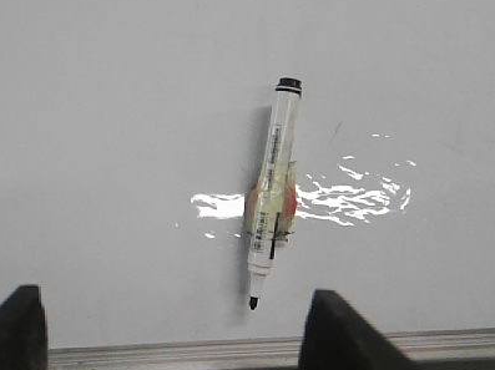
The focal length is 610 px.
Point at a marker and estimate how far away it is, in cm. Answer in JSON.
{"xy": [272, 192], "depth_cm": 35.5}
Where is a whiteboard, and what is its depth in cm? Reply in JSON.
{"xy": [29, 71], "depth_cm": 38.0}
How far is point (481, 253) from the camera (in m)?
0.385
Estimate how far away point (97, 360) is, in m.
0.369
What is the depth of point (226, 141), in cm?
38.2
